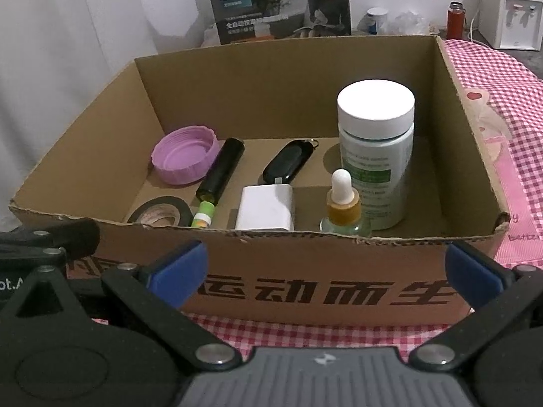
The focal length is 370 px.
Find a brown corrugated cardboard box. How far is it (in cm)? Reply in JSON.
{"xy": [345, 292], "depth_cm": 18.8}
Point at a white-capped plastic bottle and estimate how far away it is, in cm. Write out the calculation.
Position in the image: (376, 156)
Opposite edges: (340, 155), (412, 155)
Apparent size = 412 - 340 = 72 px
Physical size ~ 4.6 cm
Distance = focal length * physical size / apparent size = 370 * 4.6 / 72 = 23.6 cm
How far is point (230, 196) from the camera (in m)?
0.325
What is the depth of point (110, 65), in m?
1.359
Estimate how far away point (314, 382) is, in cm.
4.9
